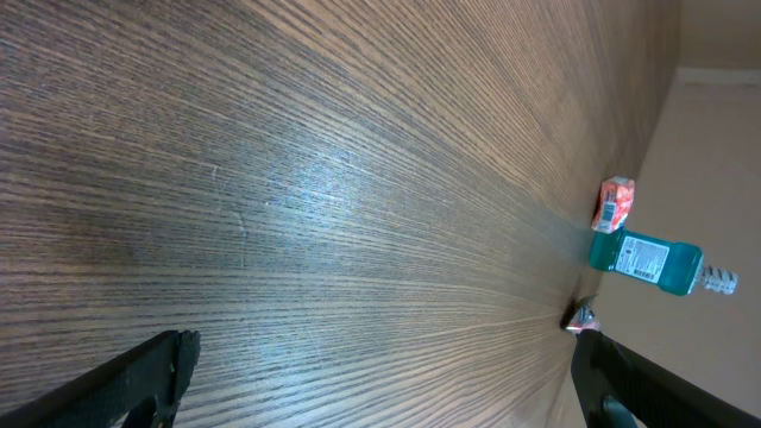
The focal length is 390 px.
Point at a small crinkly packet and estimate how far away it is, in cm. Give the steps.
Position in the image: (616, 189)
Endpoints: (607, 232), (620, 178)
Apparent span = √((620 - 607)² + (232 - 178)²) = 56 px
Actual span ≈ 7.5 cm
Distance = focal length × actual span / apparent span = 390 × 7.5 / 56 = 52.2 cm
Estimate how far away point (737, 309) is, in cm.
63.9
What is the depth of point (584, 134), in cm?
39.5
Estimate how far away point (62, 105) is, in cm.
8.6
